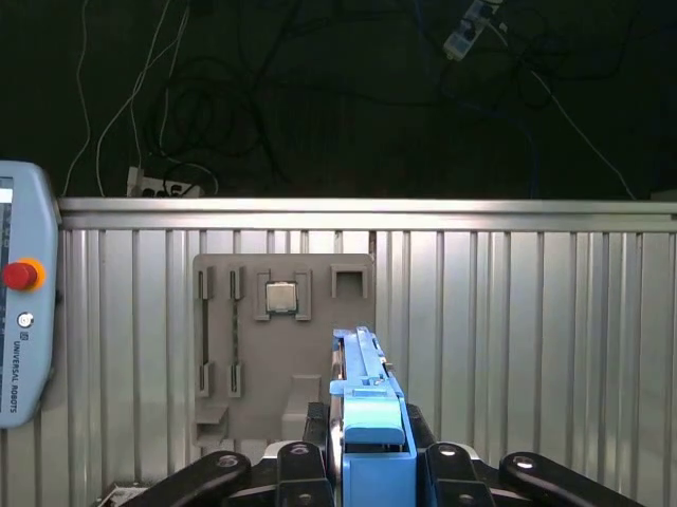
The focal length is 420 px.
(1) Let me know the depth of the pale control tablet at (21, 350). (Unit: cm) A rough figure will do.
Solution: 45
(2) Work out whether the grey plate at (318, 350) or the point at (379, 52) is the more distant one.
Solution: point at (379, 52)
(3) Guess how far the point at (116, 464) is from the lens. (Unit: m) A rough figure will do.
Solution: 0.49
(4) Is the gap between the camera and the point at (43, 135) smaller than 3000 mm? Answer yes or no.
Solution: Yes
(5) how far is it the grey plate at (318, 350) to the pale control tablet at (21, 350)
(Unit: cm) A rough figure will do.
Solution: 33
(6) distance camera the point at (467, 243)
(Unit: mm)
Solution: 492
